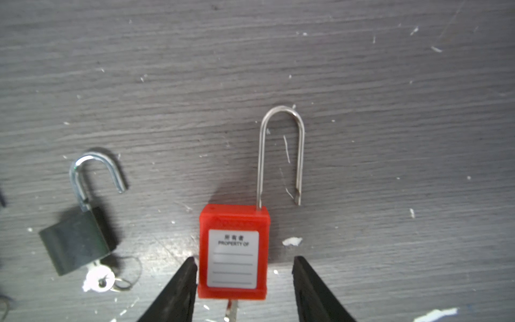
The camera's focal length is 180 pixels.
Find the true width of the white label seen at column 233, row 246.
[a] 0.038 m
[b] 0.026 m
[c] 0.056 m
b
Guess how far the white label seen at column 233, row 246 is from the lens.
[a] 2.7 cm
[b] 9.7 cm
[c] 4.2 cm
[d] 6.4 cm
b
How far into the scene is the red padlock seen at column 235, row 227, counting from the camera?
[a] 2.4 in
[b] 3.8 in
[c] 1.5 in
b
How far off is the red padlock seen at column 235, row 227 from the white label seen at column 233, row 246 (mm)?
10 mm
